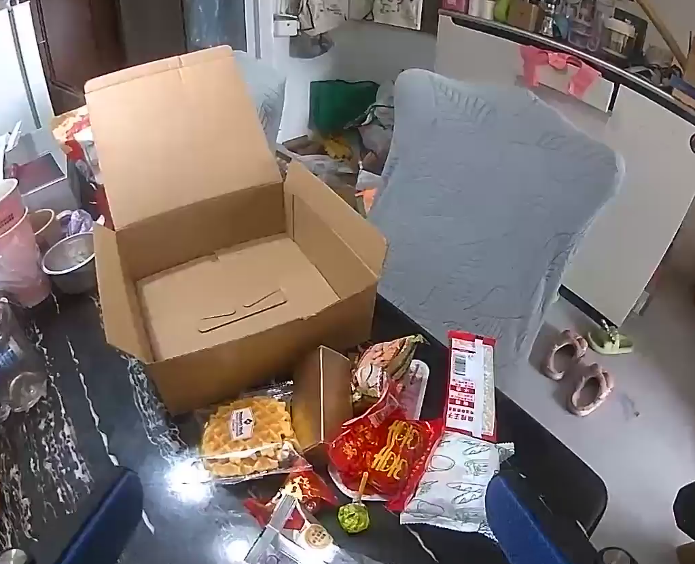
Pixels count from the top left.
What depth does the camera see the spot at pixel (529, 341) at?
Answer: ~70.7 centimetres
Work out how far the spot at pixel (363, 505) is from the spot at pixel (295, 85).
Answer: ~221.7 centimetres
Is the spot at pixel (340, 123) nearer the camera than the spot at pixel (370, 398), or is it the reverse?
Answer: the spot at pixel (370, 398)
Tell me whether the spot at pixel (363, 505) is closer to the camera than the spot at pixel (295, 85).
Answer: yes
